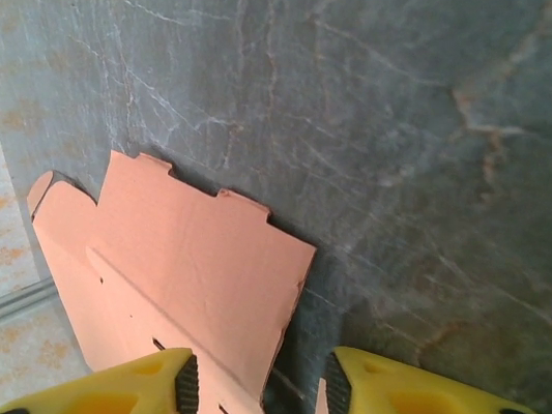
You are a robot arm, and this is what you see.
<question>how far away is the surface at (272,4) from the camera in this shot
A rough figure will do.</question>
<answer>75 mm</answer>
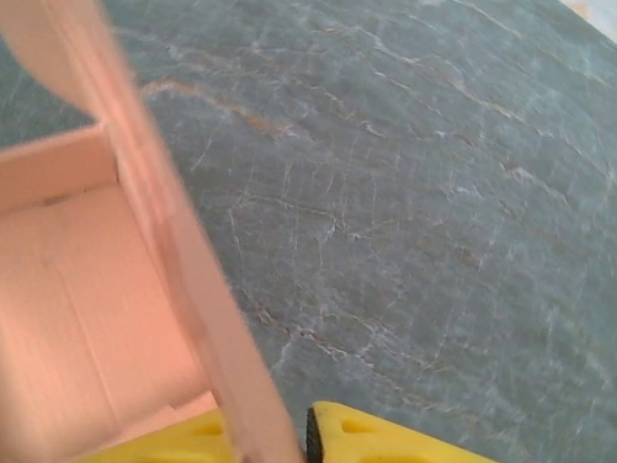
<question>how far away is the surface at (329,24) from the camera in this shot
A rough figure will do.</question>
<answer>312 mm</answer>
